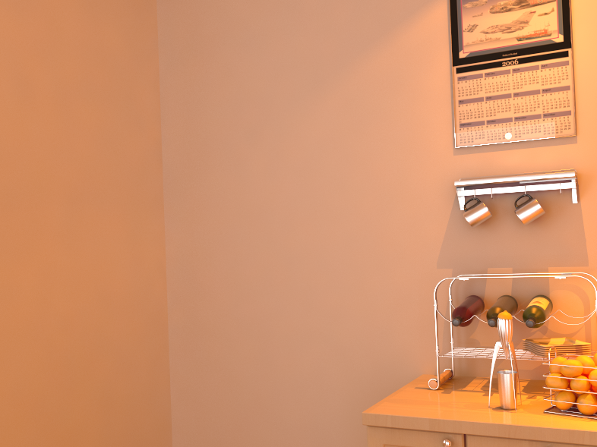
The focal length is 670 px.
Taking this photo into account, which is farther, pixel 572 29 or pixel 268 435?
pixel 268 435

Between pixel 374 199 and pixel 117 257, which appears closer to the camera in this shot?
pixel 374 199

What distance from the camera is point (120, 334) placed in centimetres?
281

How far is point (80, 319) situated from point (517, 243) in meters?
1.67

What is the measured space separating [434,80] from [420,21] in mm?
236

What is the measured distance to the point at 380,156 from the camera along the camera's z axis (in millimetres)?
2632

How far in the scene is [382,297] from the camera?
8.58ft

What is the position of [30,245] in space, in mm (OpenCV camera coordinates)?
(-962, 79, 2424)

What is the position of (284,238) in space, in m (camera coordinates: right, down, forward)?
(-0.06, 0.06, 2.82)

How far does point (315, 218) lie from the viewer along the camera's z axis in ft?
9.04

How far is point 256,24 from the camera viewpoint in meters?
2.90

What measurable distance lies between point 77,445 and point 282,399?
821mm

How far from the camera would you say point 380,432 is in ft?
6.49

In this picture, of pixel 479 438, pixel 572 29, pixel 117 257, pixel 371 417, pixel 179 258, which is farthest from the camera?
pixel 179 258

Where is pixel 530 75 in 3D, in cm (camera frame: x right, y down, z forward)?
(82, -52, 238)

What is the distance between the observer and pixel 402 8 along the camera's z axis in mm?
2599

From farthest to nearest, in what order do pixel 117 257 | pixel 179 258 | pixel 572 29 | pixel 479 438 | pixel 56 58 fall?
1. pixel 179 258
2. pixel 117 257
3. pixel 56 58
4. pixel 572 29
5. pixel 479 438

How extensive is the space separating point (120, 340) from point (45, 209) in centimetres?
65

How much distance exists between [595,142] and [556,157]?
0.44 feet

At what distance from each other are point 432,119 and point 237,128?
2.84 ft

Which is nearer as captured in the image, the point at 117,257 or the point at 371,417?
the point at 371,417

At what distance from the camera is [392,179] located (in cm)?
261

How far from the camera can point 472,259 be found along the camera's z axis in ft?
8.07
